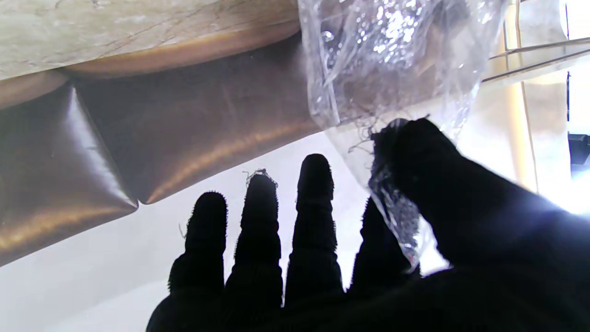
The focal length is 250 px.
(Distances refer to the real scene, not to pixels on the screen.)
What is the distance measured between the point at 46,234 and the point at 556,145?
5.249 ft

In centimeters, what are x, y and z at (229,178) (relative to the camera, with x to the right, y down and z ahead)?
(-11.4, 2.3, 44.2)

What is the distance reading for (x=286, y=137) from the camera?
49.3 centimetres

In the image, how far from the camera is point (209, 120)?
1.421 ft

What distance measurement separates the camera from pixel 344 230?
0.581m

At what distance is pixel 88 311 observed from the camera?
34.6 centimetres

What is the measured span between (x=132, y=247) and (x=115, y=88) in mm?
243

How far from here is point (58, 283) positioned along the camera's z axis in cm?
33.6

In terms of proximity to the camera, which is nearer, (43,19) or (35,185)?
(43,19)

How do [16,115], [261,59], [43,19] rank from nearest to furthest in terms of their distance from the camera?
[43,19], [16,115], [261,59]

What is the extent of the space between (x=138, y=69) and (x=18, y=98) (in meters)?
0.155

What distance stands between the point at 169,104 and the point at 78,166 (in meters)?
0.155

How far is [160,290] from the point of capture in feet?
1.265

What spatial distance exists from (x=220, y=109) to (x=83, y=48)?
19.4 cm

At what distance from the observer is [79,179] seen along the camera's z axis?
356mm

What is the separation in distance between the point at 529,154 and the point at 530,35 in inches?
18.15

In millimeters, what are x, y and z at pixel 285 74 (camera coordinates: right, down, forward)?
(-19, -179, 497)

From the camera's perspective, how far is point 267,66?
481mm

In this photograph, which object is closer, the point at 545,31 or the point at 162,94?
the point at 162,94

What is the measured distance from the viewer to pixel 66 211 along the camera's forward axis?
34.7 centimetres

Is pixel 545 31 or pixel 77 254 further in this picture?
pixel 545 31

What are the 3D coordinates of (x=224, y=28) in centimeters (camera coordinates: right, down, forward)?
(-11.1, -21.8, 39.9)

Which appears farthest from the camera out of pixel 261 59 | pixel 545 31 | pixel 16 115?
pixel 545 31
